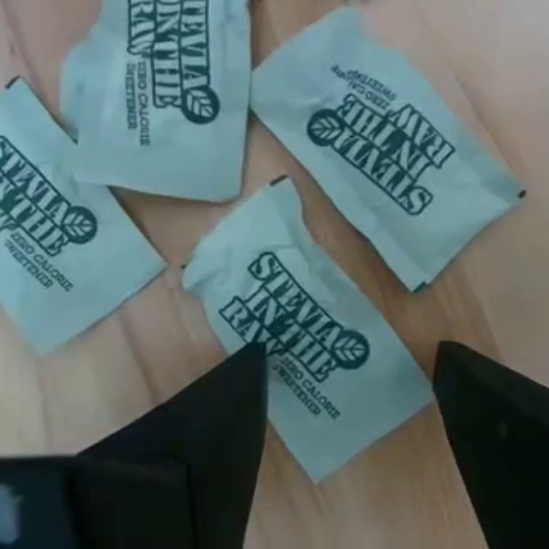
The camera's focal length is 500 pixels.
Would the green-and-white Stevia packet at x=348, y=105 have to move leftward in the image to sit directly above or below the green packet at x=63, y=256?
yes
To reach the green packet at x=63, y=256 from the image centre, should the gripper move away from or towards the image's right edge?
away from
